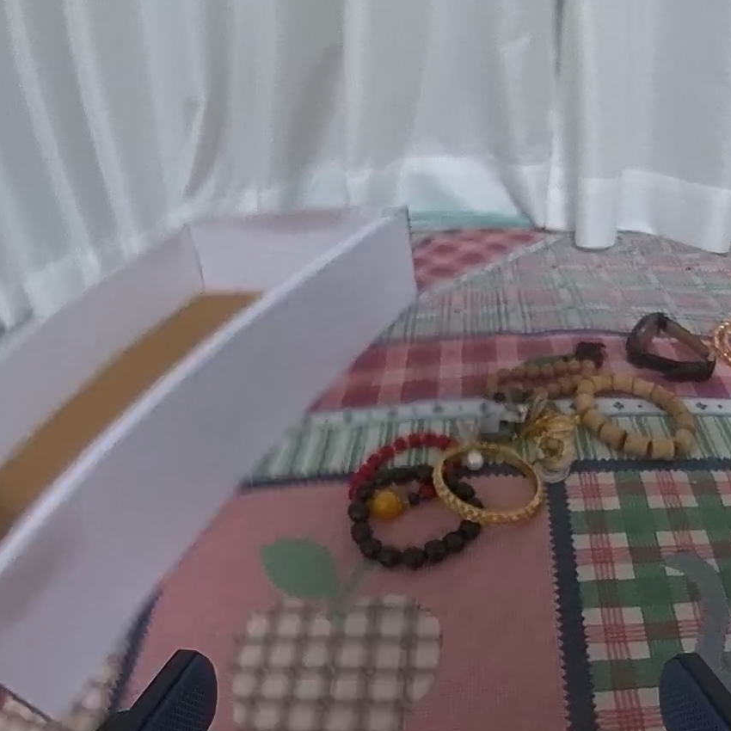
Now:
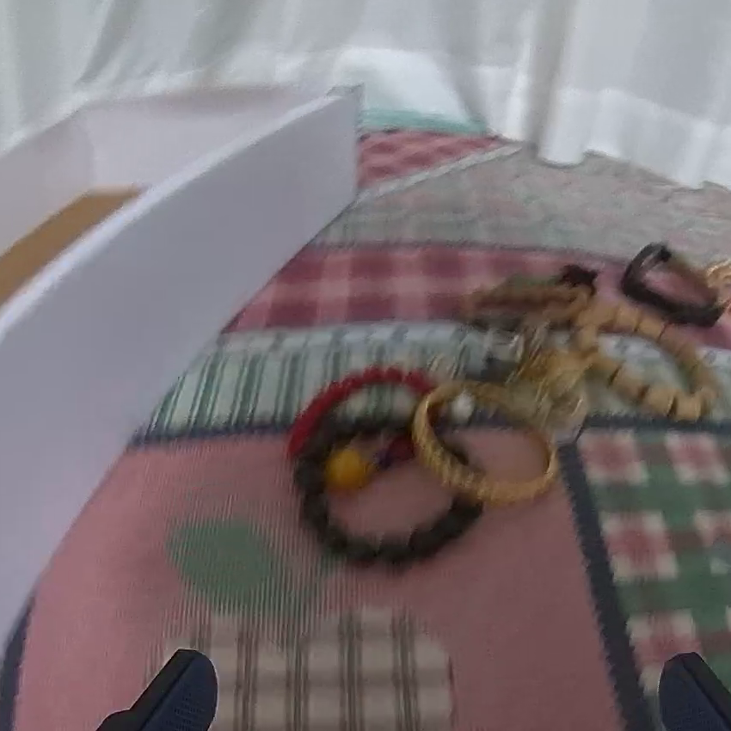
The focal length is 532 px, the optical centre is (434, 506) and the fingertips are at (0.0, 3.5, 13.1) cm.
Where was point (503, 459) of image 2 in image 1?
[499, 496]
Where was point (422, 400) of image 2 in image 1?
[442, 455]
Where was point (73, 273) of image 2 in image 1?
[197, 372]
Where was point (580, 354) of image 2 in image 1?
[574, 415]
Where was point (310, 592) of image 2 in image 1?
[352, 584]
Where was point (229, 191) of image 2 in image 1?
[305, 308]
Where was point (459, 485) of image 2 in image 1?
[461, 514]
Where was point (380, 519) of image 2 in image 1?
[407, 538]
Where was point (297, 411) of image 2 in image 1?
[359, 465]
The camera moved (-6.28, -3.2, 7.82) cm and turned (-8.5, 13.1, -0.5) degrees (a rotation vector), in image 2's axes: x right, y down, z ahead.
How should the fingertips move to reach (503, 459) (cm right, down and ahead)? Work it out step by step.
In image 1: (499, 496)
Lens distortion: small
Without the rotation = (499, 496) rotated by (8.5, -13.1, 0.5) degrees = (377, 416)
Parallax in x = 377 - 503 = -126 px
Pixels from centre = 377 - 434 = -57 px
Depth = (focal length * move right - pixels from centre * move ahead) / parallax = (532 * (-6.28) - (-57) * 7.82) / (-126) = (-3340.96 - (-445.74)) / (-126) = -2895.22 / (-126) = 23.0 cm
Right of the camera = (x - centre x) * depth / focal length = (503 - 434) * 23.0 / 532 = 3.0 cm
Down from the camera = (y - centre y) * depth / focal length = (459 - 506) * 23.0 / 532 = -2.0 cm
From the fingertips = (right, down, depth) - fingertips = (3.0, -2.0, 23.0) - (0.0, 3.5, 13.1) = (3.0, -5.5, 9.9) cm
Between the fingers? no
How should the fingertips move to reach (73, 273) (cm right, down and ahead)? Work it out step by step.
In image 1: (197, 372)
Lens distortion: too large to triangulate
Estimated depth ~ 15.0 cm
Right of the camera ~ -13.5 cm
Down from the camera ~ -8.7 cm
From the fingertips = (right, down, depth) - fingertips = (-13.5, -8.7, 15.0) - (0.0, 3.5, 13.1) = (-13.5, -12.2, 1.9) cm
Between the fingers? no
